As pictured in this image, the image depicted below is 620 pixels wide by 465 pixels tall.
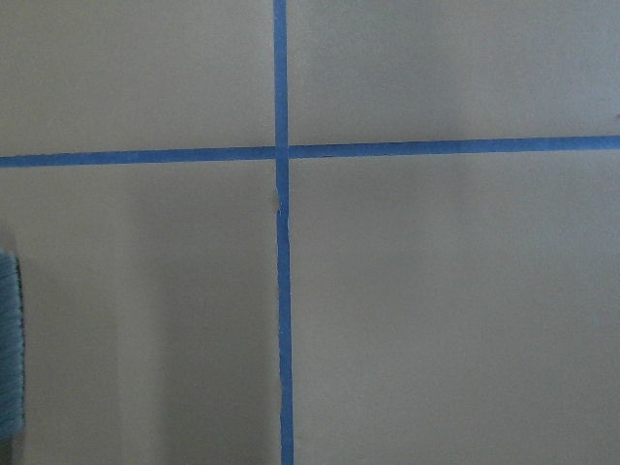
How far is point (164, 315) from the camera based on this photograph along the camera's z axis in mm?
358

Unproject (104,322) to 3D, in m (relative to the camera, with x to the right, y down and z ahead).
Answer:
(-0.167, 0.073, 0.361)

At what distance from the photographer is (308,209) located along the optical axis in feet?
1.153

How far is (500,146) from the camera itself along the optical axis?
1.125 feet

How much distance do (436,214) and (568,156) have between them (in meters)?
0.108

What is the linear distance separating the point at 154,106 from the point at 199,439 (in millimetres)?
268

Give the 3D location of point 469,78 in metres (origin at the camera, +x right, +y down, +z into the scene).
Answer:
(0.122, -0.117, 0.344)

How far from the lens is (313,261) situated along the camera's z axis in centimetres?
35.1

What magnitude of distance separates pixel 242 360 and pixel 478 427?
7.45 inches

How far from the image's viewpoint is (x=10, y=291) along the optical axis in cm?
35.3

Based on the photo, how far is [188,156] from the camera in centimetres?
35.6

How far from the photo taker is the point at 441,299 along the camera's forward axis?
13.62 inches

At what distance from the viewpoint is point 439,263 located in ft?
1.135

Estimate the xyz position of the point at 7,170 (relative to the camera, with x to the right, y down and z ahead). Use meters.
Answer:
(-0.248, -0.049, 0.365)

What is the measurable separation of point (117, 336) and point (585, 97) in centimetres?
41.0

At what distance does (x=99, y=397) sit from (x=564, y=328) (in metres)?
0.369

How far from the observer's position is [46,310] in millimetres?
364

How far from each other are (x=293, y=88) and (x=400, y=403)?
26.0 cm
